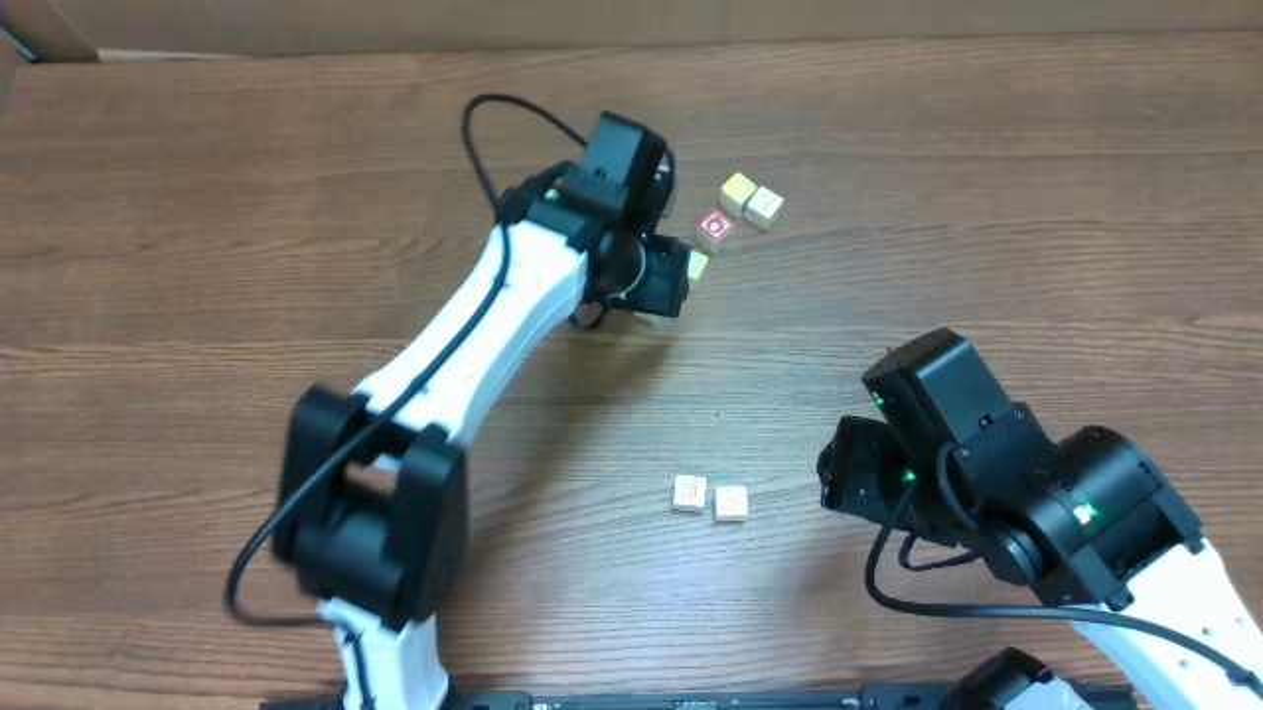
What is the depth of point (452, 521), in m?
0.486
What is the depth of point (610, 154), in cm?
66.0
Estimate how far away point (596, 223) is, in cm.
59.2
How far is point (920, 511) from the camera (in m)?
0.555
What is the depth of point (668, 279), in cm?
76.5
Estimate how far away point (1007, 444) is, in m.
0.482
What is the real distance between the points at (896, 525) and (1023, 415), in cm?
14.5
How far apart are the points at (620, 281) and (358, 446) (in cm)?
28.2
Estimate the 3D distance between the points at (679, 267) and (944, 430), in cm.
34.0
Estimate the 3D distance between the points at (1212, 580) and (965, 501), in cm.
12.1
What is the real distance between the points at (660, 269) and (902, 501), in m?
0.296
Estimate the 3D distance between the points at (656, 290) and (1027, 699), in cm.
42.3
